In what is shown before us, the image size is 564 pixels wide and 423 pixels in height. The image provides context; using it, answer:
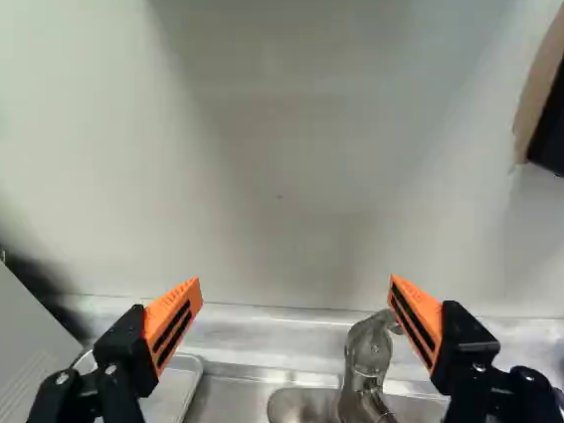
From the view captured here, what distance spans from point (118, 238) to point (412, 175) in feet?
1.324

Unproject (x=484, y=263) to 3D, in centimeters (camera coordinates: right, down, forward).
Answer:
(26.0, 6.6, 28.8)

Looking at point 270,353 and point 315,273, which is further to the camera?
point 270,353

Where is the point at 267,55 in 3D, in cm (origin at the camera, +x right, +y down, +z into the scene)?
(-1.3, -13.5, 21.7)

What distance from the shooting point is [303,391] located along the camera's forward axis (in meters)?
0.351

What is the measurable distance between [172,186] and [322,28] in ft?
0.748

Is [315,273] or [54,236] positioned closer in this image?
[315,273]

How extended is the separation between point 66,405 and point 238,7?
273 millimetres

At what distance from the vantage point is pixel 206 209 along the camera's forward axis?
311 millimetres

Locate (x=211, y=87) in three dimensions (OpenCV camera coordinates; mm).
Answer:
(-67, -117, 237)

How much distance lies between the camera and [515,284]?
0.973ft

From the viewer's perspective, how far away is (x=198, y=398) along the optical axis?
0.364 meters

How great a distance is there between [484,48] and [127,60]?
1.023 ft

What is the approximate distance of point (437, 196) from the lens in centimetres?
25.5

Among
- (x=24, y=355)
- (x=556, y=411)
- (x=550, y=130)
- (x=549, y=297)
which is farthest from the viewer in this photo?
(x=24, y=355)

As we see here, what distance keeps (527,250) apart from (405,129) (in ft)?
0.733

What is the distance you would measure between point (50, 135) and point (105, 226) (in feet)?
0.418

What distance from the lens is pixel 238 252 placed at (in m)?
0.340

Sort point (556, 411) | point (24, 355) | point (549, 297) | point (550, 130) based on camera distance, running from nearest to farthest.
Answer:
point (556, 411)
point (550, 130)
point (549, 297)
point (24, 355)

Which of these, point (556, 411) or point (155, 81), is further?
point (155, 81)

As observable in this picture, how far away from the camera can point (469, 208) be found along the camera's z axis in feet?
0.838

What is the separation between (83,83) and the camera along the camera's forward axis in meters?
0.254

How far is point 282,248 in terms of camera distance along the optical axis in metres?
0.324
